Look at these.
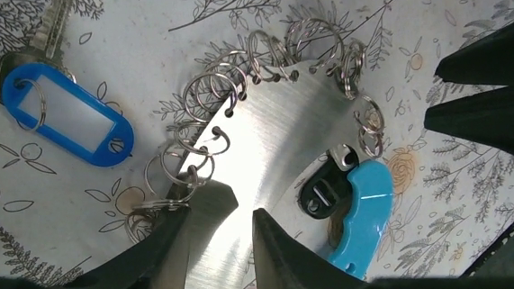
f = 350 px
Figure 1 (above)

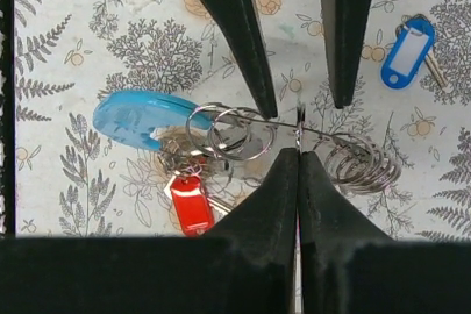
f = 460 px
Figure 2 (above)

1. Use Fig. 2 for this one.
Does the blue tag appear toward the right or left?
right
